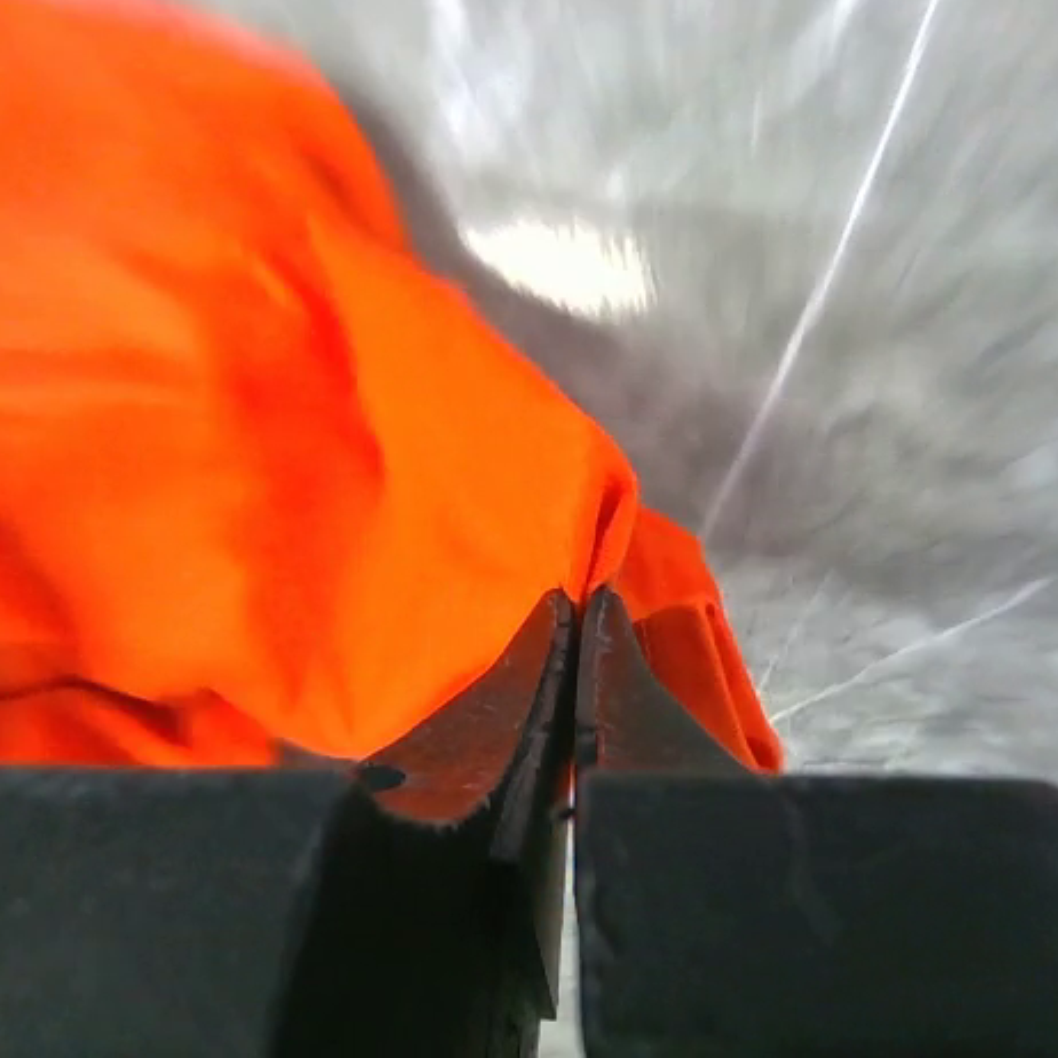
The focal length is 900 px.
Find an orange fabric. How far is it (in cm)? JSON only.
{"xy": [220, 491], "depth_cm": 25.7}
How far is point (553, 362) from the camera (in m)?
0.251
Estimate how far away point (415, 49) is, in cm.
24.6
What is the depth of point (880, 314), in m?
0.232
